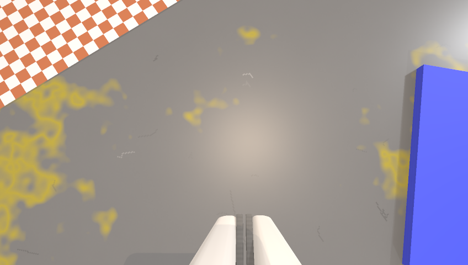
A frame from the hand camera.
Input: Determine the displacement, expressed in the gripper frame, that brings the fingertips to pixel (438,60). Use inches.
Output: right by 4.3 inches, then up by 0.3 inches, then forward by 5.0 inches
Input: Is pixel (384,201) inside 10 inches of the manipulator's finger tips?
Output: yes
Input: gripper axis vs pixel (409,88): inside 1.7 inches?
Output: no
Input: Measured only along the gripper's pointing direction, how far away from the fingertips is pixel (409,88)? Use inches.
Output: about 4.6 inches
